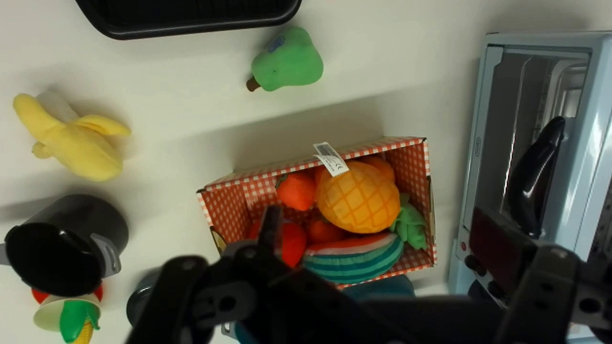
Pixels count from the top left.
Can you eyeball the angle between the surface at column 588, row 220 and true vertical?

Roughly 86°.

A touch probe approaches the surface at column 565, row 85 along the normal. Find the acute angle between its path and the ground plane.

Roughly 3°.

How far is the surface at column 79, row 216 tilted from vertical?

Roughly 1°.

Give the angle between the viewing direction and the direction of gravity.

Roughly 23°.

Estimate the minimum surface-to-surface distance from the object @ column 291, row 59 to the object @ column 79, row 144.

Roughly 16cm.

